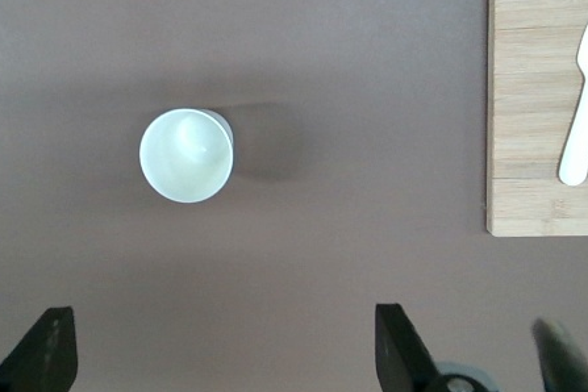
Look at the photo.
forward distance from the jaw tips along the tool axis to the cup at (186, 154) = 325 millimetres
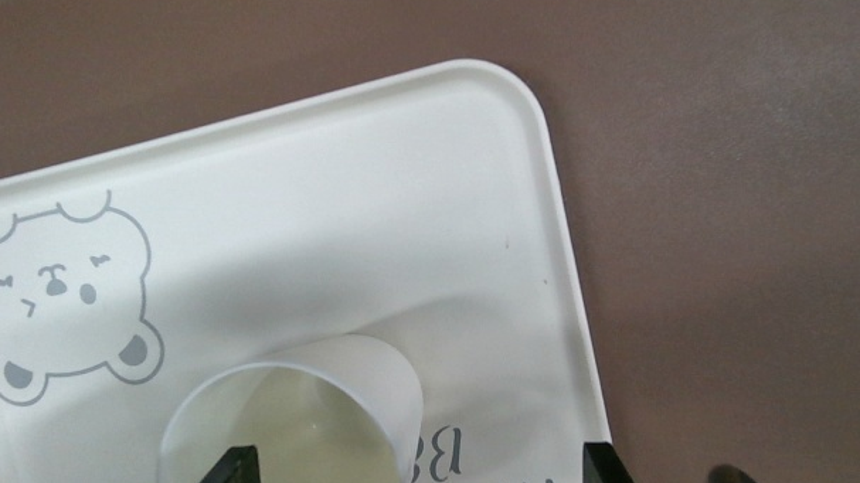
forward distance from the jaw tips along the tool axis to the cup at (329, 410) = 71 millimetres
